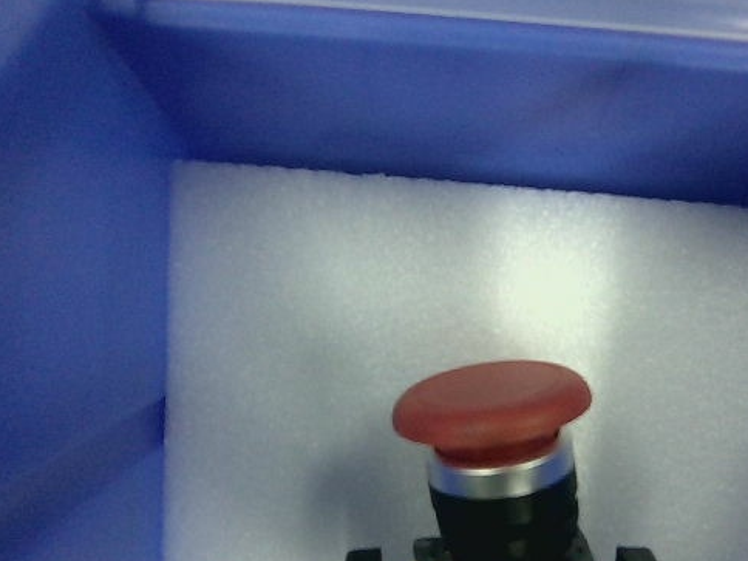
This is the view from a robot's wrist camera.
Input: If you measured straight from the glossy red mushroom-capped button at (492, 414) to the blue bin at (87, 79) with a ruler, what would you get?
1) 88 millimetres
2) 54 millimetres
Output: 1) 88 millimetres
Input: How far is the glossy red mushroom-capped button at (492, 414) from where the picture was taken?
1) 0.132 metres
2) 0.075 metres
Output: 1) 0.132 metres
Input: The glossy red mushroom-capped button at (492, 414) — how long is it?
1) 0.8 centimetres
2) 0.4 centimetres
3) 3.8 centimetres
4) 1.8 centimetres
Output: 3) 3.8 centimetres
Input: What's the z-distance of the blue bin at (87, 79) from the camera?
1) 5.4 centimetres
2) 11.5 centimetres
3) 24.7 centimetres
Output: 2) 11.5 centimetres
